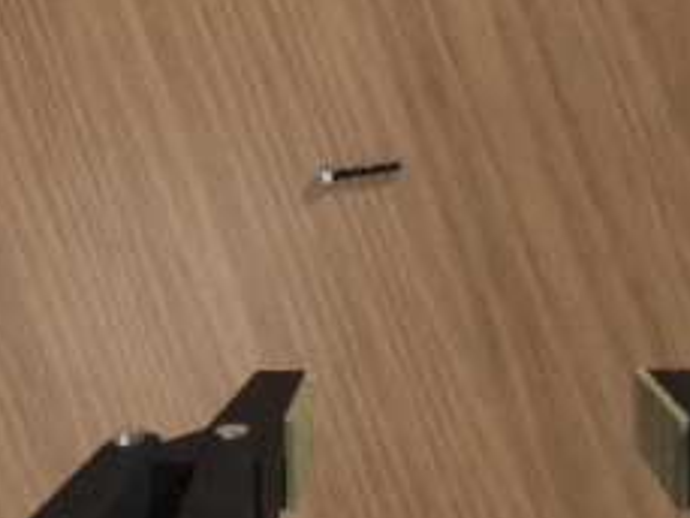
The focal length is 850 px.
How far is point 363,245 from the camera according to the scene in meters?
0.286

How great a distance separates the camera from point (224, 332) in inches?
11.53

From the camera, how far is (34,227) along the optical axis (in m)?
0.292

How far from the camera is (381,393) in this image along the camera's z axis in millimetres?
292

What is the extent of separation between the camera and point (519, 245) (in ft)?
0.928

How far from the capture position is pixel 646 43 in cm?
27.1

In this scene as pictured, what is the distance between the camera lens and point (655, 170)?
0.277 metres
